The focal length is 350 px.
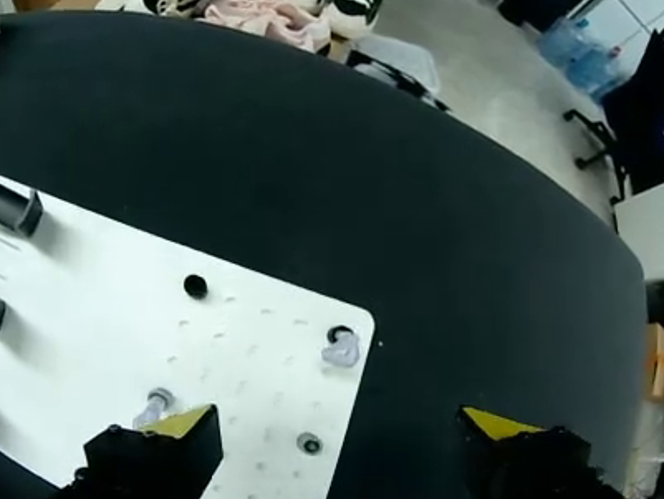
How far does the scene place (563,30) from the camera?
1708 mm

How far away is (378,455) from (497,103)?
179.6 centimetres

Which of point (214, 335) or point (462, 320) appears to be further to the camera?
point (462, 320)

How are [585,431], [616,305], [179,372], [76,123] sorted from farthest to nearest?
[616,305] → [585,431] → [76,123] → [179,372]

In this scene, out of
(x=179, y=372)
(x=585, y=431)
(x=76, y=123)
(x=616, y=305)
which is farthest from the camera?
(x=616, y=305)

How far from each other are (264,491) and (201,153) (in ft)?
0.67

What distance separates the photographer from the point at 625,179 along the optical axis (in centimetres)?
166.5

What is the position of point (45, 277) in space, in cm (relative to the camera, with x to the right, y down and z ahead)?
(-16.3, 1.1, 15.0)

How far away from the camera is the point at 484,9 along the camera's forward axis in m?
1.91

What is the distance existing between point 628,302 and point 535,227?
0.19 metres

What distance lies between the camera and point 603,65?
170.1 centimetres

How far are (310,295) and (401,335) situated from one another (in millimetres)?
63

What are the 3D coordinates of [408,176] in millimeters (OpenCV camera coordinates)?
(54, -53, 243)

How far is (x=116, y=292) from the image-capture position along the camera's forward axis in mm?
161

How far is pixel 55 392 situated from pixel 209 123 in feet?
0.62

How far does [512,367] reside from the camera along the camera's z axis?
223 millimetres

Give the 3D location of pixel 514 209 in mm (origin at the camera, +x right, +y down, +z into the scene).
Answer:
(154, -37, 268)

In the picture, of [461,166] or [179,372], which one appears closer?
[179,372]

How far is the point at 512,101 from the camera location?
5.181 ft

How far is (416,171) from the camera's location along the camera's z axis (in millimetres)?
247

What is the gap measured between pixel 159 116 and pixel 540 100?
2179 millimetres

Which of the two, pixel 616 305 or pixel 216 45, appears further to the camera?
pixel 616 305

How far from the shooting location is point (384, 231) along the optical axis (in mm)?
224
